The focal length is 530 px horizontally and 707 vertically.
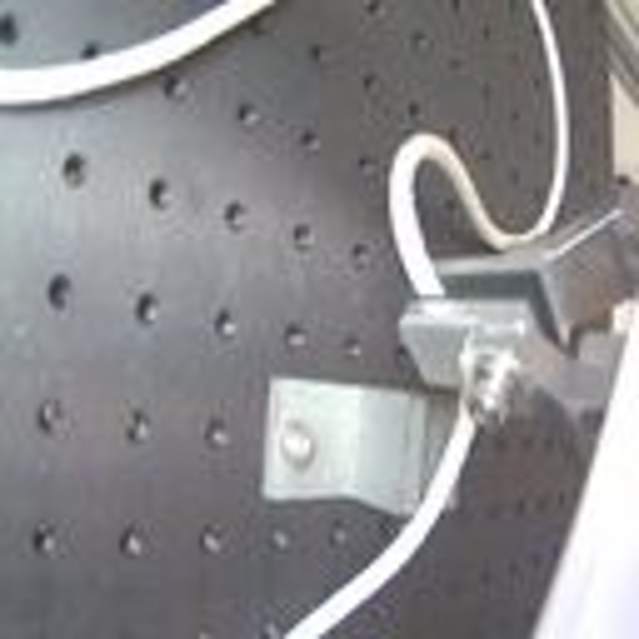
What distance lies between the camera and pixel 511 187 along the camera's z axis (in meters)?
0.242

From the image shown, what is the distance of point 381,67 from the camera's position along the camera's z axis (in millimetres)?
193

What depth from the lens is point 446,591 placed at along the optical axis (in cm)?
21.3

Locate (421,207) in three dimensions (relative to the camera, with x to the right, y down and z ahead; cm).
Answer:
(4.1, -3.4, 20.4)

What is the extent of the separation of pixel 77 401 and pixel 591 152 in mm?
302

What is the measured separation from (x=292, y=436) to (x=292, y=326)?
0.027m

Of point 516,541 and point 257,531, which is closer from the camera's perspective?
point 257,531

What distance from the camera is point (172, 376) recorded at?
0.479ft

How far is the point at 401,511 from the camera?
16.1cm

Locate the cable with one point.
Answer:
(406, 212)

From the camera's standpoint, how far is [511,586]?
0.799ft

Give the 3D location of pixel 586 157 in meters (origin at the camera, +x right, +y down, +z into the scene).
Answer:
(0.165, -0.076, 0.291)

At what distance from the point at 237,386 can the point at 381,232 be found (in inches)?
2.78

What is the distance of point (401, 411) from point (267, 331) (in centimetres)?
4.6

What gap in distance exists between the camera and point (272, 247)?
0.165 metres

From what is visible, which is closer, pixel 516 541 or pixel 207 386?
pixel 207 386

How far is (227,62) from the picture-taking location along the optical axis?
0.511 feet

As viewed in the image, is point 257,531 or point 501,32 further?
point 501,32
